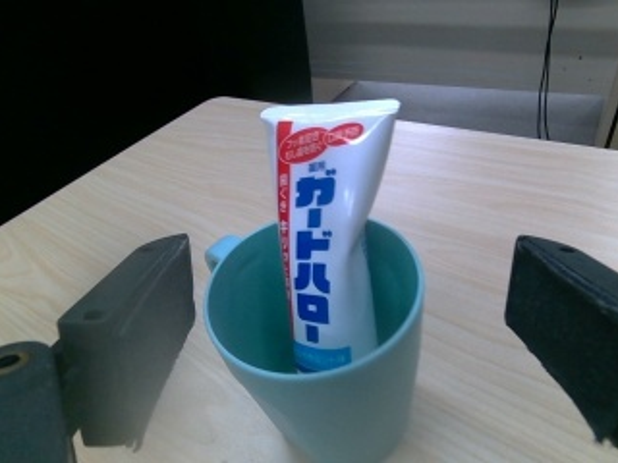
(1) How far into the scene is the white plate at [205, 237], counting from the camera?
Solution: white plate not visible
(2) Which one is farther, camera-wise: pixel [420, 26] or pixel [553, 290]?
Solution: pixel [420, 26]
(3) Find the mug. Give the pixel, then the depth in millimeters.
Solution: [319, 384], 135 mm
